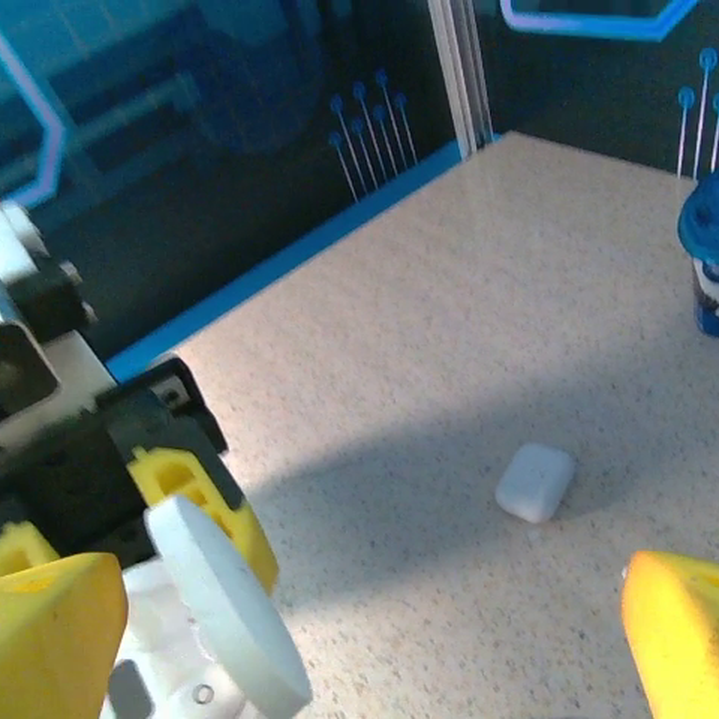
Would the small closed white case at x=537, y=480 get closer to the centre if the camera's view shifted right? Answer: yes
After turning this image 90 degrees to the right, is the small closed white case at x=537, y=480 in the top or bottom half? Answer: bottom
